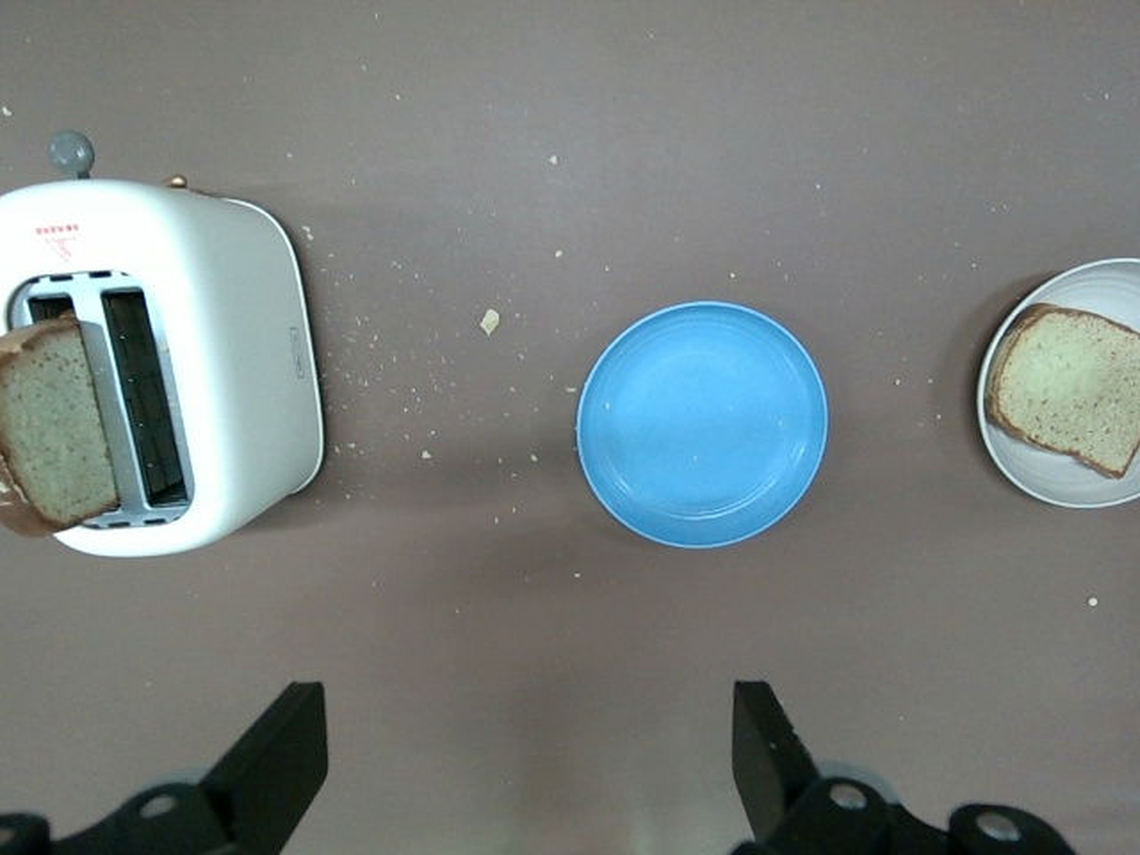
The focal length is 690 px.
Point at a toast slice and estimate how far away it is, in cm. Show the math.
Location: (1062, 387)
Endpoints: (1047, 449), (1102, 318)
Size in pixels = √((1102 - 1047)² + (449 - 318)²) = 142 px
Actual size ≈ 10.8 cm
Distance = focal length · actual size / size in pixels = 690 · 10.8 / 142 = 52.5 cm
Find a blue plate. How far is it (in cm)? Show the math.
Location: (702, 410)
Endpoints: (613, 513), (792, 335)
Size in pixels = √((792 - 613)² + (513 - 335)²) = 252 px
Actual size ≈ 19.9 cm
Distance = focal length · actual size / size in pixels = 690 · 19.9 / 252 = 54.5 cm
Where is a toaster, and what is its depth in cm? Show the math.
Location: (175, 276)
Endpoints: (128, 181), (194, 548)
Size in pixels = √((194 - 128)² + (548 - 181)²) = 373 px
Actual size ≈ 21.5 cm
Distance = focal length · actual size / size in pixels = 690 · 21.5 / 373 = 39.8 cm
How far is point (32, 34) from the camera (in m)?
0.51
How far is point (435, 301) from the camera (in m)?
0.55
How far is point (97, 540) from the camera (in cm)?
41.4
